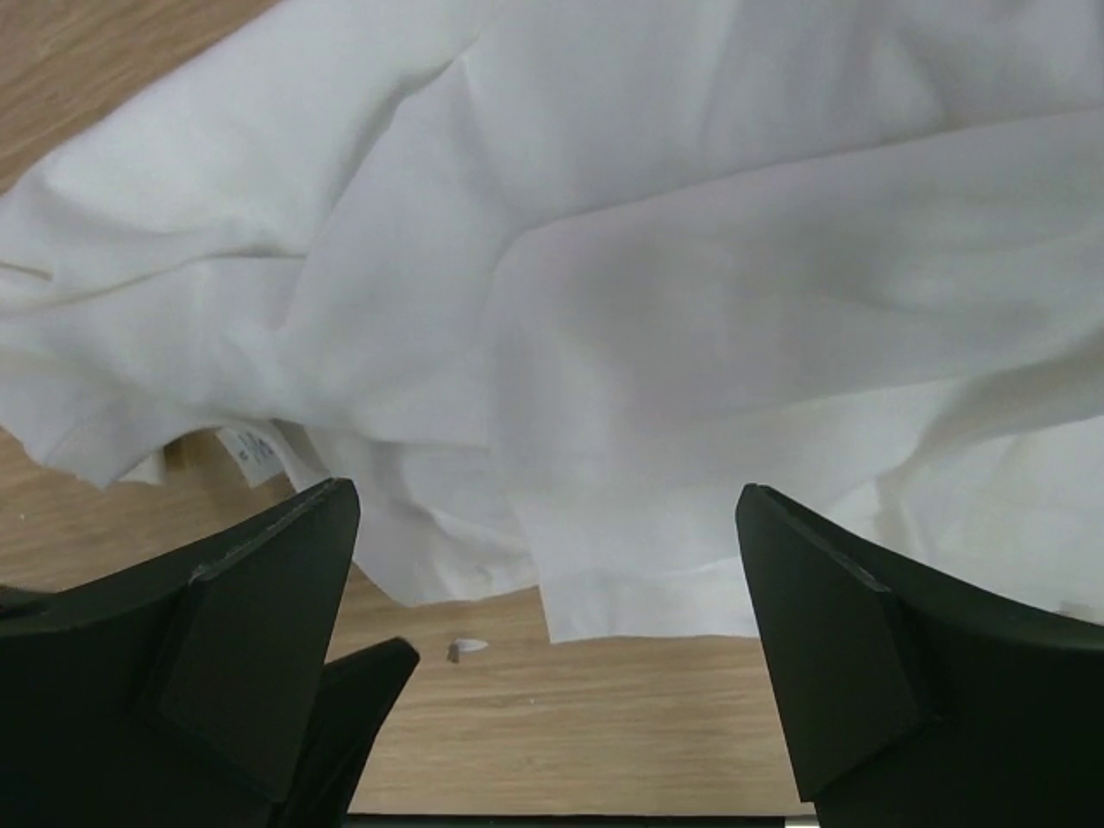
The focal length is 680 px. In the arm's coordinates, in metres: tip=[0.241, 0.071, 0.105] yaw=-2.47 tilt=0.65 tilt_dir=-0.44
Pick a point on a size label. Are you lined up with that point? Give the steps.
Size label: at (259, 464)
Spot straight below the gripper: (629, 393)
Gap right in the picture: about -0.164 m
Gap up in the picture: about -0.049 m
Picture right, in the arm's axes = (cos(yaw), sin(yaw)) = (cos(-2.47), sin(-2.47)) = (-0.783, -0.622)
Picture up, in the arm's axes = (-sin(yaw), cos(yaw)) = (0.622, -0.783)
Move = gap right * picture right + gap up * picture up = -0.164 * (-0.783, -0.622) + (-0.049) * (0.622, -0.783) = (0.098, 0.140) m
Goal = tip + move = (0.241, 0.071) + (0.098, 0.140) = (0.339, 0.211) m
Length of the move = sqrt(0.098^2 + 0.140^2) = 0.171 m
Lined up (within 0.02 m)? 0.171 >= 0.02, so no
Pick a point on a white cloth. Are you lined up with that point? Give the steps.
White cloth: at (561, 271)
Spot straight below the gripper: (629, 393)
Gap right in the picture: about -0.025 m
Gap up in the picture: about 0.039 m
Picture right, in the arm's axes = (cos(yaw), sin(yaw)) = (cos(-2.47), sin(-2.47)) = (-0.783, -0.622)
Picture up, in the arm's axes = (-sin(yaw), cos(yaw)) = (0.622, -0.783)
Move = gap right * picture right + gap up * picture up = -0.025 * (-0.783, -0.622) + 0.039 * (0.622, -0.783) = (0.044, -0.015) m
Goal = tip + move = (0.241, 0.071) + (0.044, -0.015) = (0.285, 0.056) m
Length of the move = sqrt(0.044^2 + (-0.015)^2) = 0.046 m
Lined up (within 0.02 m)? 0.046 >= 0.02, so no
